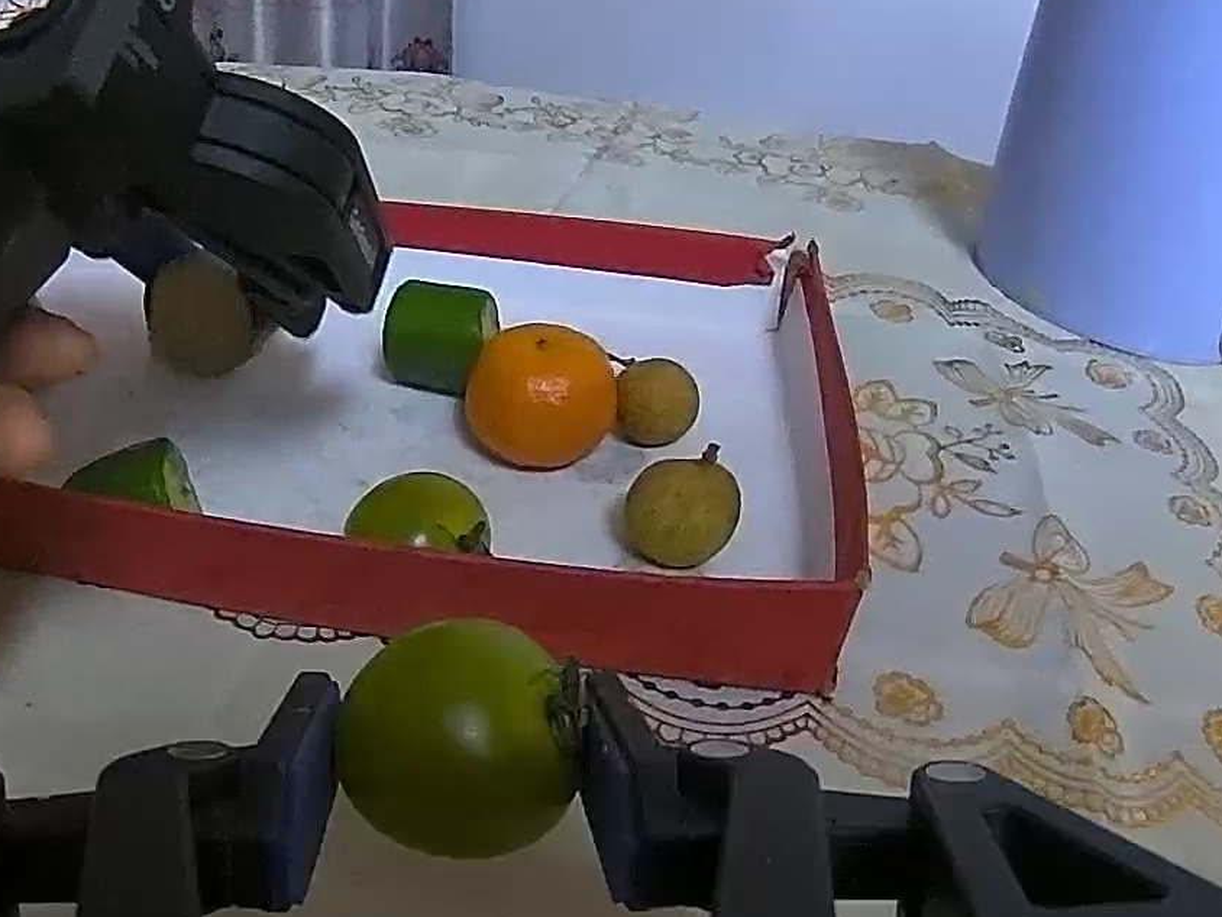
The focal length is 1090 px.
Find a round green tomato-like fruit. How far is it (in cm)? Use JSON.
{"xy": [461, 740], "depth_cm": 12.3}
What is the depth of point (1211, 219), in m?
0.374
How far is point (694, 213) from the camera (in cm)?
49.9
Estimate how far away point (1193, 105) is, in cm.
35.8
